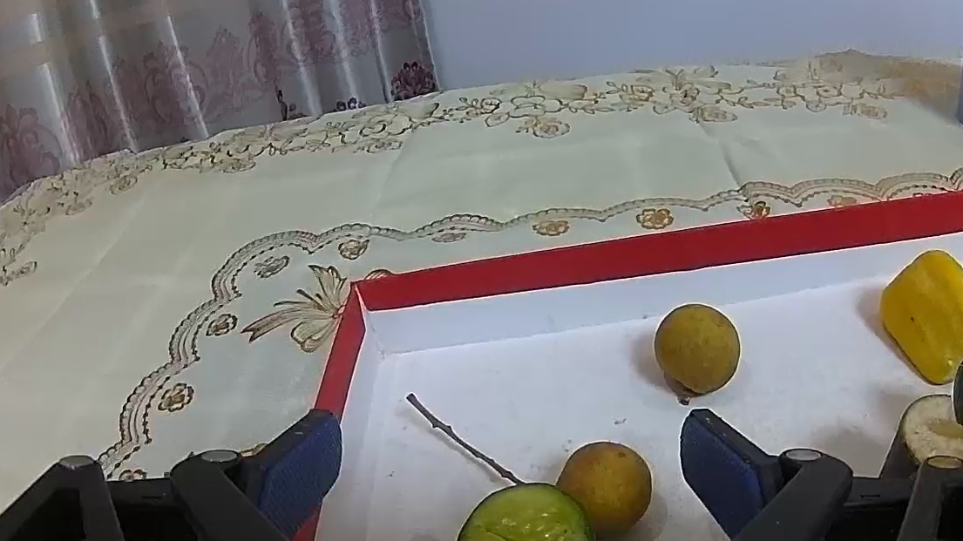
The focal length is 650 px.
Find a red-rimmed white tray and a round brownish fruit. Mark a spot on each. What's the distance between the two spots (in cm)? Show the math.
Red-rimmed white tray: pixel (605, 255), depth ~ 24.3 cm
Round brownish fruit: pixel (696, 350), depth ~ 20.0 cm
Gap across the image ~ 3.9 cm
Depth gap = 24.3 - 20.0 = 4.3 cm
Distance = sqrt(gap across the image**2 + depth gap**2) = sqrt(3.9**2 + 4.3**2) = 5.8 cm
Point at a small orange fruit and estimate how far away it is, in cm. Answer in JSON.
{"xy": [605, 484], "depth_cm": 16.0}
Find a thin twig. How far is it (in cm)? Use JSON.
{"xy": [455, 437], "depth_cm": 20.9}
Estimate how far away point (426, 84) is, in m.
1.287
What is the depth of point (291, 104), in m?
1.090
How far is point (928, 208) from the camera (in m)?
0.237
